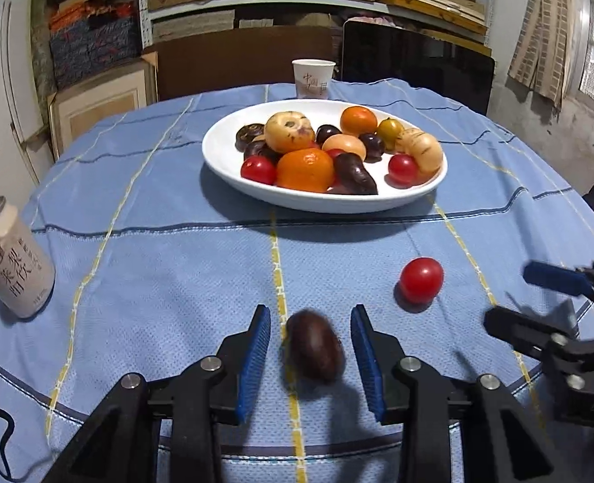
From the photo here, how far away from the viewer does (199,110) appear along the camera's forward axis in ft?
1.424

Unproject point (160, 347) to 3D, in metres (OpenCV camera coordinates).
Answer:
(-0.083, 0.063, 0.139)

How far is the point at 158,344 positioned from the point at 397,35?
1.429 meters

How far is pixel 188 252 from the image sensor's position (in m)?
0.193

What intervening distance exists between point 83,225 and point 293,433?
0.862 feet

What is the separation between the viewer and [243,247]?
198 mm

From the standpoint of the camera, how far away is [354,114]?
0.291m

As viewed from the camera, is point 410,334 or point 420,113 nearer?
point 410,334

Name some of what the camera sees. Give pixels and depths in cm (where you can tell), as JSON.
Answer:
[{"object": "red tomato", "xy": [421, 280], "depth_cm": 15.3}, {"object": "dark brown oval fruit", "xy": [315, 345], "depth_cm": 11.5}, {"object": "full white plate", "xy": [224, 162]}]

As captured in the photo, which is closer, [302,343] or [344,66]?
[302,343]

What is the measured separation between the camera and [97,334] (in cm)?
13.9

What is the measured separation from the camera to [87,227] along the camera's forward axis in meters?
0.211

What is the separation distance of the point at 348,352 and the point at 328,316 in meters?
0.026

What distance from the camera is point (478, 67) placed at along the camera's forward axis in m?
1.065

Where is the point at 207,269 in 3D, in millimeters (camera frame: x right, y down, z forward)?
(-63, 19, 183)

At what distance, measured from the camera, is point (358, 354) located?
99 mm

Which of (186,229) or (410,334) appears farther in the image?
(186,229)

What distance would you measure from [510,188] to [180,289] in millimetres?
367
